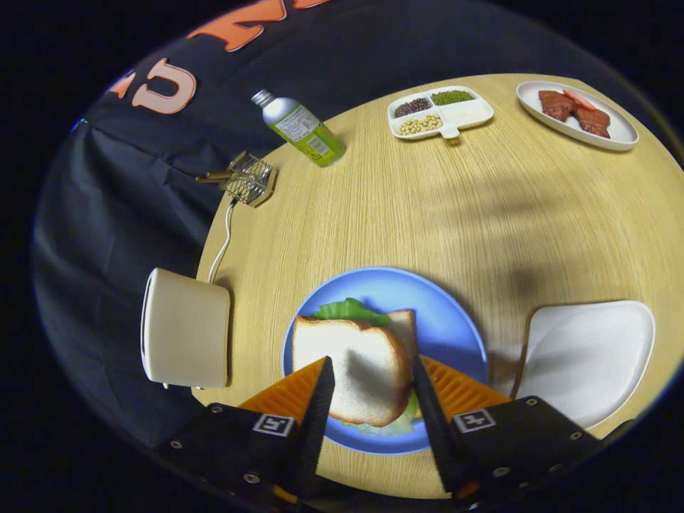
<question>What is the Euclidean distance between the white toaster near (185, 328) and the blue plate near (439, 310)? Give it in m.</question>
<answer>0.364 m</answer>
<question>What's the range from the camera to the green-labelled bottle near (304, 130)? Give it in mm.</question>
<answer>298 mm</answer>
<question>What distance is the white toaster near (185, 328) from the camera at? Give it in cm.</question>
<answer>29.6 cm</answer>
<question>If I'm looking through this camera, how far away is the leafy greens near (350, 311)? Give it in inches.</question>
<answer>7.7 in</answer>
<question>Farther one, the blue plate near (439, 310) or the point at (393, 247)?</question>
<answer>The point at (393, 247)</answer>
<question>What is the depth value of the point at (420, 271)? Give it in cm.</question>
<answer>20.9 cm</answer>
